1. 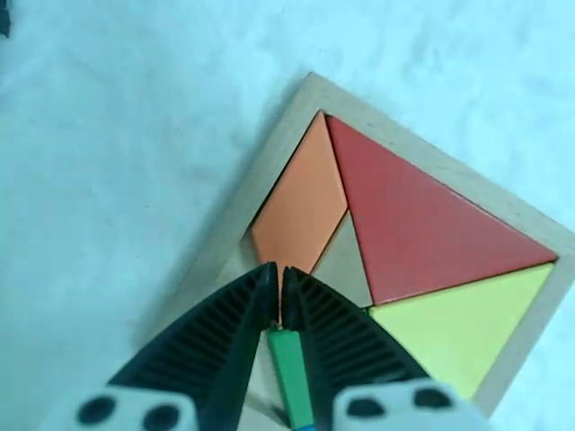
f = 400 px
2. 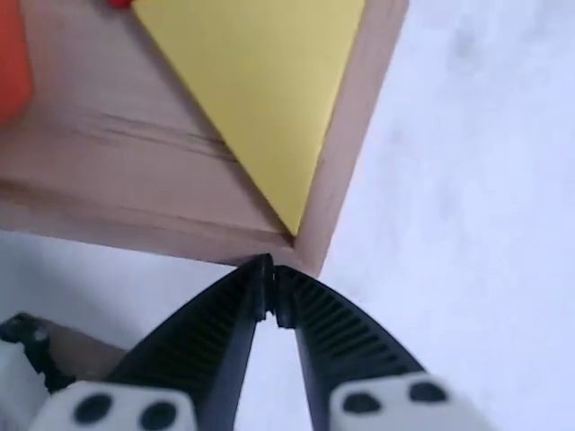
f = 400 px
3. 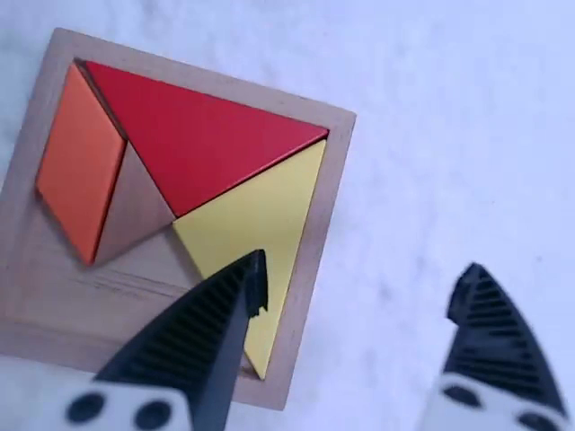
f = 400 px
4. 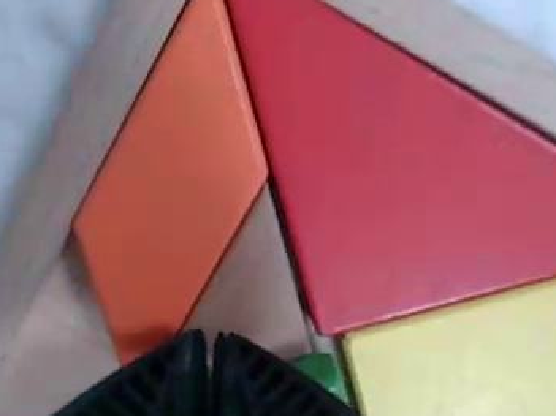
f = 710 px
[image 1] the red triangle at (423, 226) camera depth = 140 millimetres
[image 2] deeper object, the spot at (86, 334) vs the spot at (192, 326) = the spot at (86, 334)
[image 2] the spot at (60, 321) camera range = 138 millimetres
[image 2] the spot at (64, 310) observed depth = 138 millimetres
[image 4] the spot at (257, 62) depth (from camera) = 113 millimetres
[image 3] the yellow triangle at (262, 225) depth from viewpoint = 155 millimetres
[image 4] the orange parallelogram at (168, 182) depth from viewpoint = 117 millimetres
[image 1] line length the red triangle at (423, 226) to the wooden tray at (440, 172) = 20 millimetres
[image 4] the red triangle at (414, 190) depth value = 119 millimetres
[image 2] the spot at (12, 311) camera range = 135 millimetres
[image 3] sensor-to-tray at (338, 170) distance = 160 millimetres
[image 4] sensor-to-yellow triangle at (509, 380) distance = 127 millimetres
